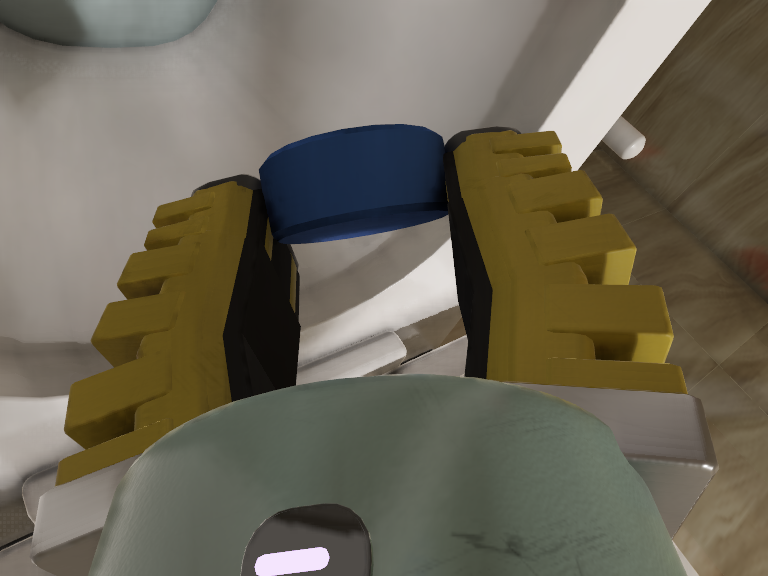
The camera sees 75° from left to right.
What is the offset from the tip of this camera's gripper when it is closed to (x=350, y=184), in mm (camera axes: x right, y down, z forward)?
(-2, -8, -20)

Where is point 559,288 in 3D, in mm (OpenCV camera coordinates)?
(26, 0, 73)

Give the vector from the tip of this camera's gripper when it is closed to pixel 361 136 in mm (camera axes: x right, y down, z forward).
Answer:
(0, -17, -20)

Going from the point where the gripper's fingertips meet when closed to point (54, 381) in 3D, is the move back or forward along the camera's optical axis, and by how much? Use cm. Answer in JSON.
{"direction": "forward", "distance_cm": 6.5}

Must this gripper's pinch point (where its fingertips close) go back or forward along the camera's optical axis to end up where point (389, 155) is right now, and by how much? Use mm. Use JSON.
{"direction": "back", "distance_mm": 19}

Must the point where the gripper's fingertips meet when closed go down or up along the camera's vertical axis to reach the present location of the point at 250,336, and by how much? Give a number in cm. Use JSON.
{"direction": "down", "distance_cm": 2.0}

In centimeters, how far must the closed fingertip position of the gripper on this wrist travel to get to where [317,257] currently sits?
16.2

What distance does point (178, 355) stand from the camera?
7.8cm

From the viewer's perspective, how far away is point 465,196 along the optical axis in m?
0.10

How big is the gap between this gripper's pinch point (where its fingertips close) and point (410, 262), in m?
0.15

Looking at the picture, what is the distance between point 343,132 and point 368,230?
0.107 ft

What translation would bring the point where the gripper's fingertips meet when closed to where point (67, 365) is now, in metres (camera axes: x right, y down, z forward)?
(-0.118, 0.042, 0.076)

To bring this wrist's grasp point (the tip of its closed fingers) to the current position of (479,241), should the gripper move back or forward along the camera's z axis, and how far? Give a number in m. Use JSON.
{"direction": "back", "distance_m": 0.031}

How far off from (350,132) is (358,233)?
0.04m

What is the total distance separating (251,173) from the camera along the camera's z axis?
283 millimetres

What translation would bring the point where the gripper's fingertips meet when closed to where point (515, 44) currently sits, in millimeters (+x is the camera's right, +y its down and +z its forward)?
(63, -96, 104)

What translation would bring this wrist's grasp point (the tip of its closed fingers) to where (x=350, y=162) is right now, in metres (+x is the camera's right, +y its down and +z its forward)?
(-0.002, -0.012, -0.021)

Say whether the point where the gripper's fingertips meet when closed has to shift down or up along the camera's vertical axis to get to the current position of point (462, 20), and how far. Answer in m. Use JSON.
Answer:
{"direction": "up", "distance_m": 0.113}

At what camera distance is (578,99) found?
0.707 ft

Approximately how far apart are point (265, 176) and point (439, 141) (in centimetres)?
3.9
